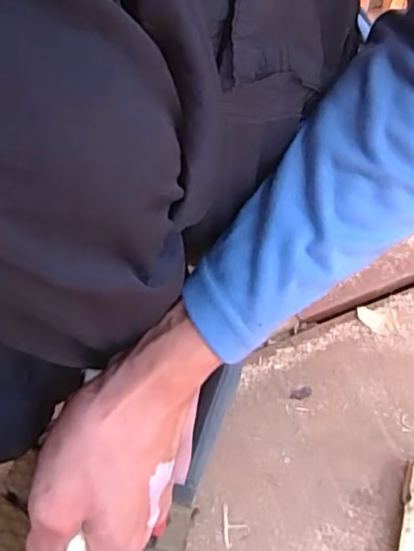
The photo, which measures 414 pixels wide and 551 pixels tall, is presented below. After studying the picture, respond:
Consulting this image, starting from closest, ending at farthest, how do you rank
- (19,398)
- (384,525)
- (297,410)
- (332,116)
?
(332,116)
(19,398)
(384,525)
(297,410)

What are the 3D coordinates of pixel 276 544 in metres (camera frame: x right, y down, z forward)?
(0.046, 0.173, 0.415)

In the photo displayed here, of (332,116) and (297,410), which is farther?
(297,410)

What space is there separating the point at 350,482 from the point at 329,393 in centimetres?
6.5

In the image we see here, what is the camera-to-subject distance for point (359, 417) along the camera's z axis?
460 millimetres

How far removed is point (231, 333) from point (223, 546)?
7.83 inches

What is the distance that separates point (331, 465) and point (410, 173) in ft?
0.822

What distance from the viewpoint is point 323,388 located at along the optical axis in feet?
1.561

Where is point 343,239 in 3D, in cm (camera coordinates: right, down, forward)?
(6.3, -1.7, 27.8)

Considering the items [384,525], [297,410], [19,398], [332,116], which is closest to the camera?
[332,116]

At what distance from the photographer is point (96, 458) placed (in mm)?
287

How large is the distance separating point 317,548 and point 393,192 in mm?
257

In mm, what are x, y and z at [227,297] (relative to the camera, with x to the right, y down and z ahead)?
(10, 9, 284)

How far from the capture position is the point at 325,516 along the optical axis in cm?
42.3

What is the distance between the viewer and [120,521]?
29.7 centimetres

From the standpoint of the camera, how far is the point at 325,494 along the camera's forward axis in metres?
0.432

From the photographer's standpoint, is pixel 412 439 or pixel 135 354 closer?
pixel 135 354

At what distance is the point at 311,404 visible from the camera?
46.7cm

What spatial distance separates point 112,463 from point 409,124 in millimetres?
204

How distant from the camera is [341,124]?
0.278 metres

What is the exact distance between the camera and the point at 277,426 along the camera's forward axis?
0.461 m

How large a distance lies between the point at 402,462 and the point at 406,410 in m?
0.038
